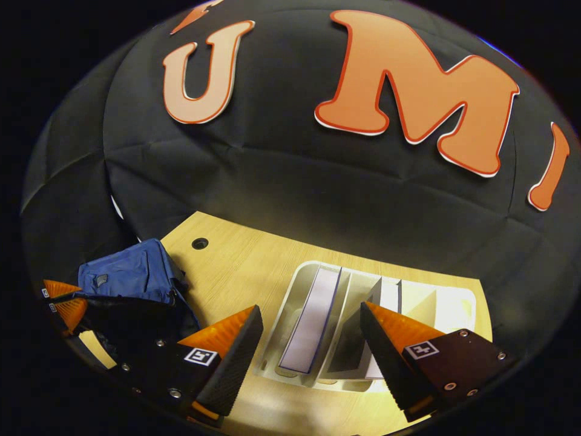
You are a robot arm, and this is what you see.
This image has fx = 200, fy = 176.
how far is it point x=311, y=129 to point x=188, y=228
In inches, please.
21 inches
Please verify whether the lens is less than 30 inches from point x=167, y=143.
yes
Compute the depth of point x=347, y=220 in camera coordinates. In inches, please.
18 inches
